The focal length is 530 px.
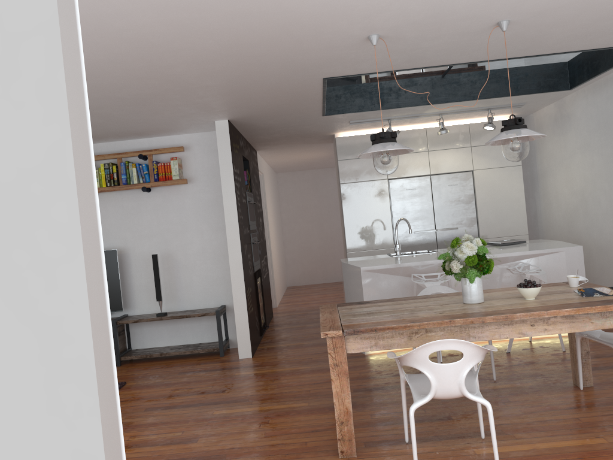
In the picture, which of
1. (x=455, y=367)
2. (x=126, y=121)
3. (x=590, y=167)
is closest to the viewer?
(x=455, y=367)

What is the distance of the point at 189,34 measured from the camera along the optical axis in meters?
3.08

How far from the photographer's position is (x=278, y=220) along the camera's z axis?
11.0 meters

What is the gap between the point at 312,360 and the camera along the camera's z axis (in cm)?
523

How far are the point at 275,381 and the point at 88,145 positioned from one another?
3.76m

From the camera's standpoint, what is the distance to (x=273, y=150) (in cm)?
814

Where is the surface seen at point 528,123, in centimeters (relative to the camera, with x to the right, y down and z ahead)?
(304, -145, 725)

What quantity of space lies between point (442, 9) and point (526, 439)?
2.52m

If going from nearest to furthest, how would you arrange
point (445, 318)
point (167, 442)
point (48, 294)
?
1. point (48, 294)
2. point (445, 318)
3. point (167, 442)

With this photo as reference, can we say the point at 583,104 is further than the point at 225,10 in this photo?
Yes

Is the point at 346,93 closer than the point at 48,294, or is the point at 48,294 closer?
the point at 48,294

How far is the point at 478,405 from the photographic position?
3.07 metres

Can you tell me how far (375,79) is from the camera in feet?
18.6

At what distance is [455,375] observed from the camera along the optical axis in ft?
8.79

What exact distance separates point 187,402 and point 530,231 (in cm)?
545

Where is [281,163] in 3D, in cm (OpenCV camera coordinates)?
(-47, -124, 997)

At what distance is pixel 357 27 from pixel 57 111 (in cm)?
249

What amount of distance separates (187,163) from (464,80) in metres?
3.22

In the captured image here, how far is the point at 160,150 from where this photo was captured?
5963 millimetres

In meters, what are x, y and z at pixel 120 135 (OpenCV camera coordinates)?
(-2.04, -1.03, 5.82)

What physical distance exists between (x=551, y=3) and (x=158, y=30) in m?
2.31

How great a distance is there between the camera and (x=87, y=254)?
1.14 meters

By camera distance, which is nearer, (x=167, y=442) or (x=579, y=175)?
(x=167, y=442)
